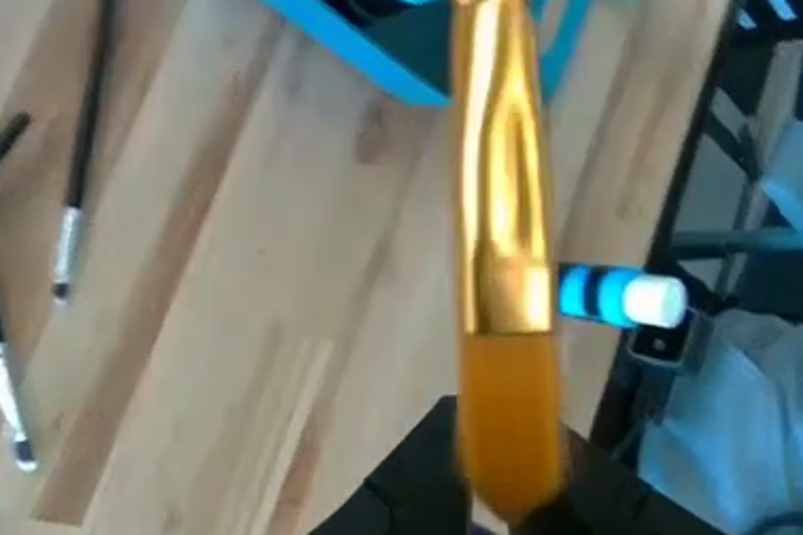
<question>Tell me how far into the scene the orange-handled brush @ (500, 187) sits, measured from the camera. Use millimeters. A rough figure will do.</question>
<answer>Around 73 mm</answer>
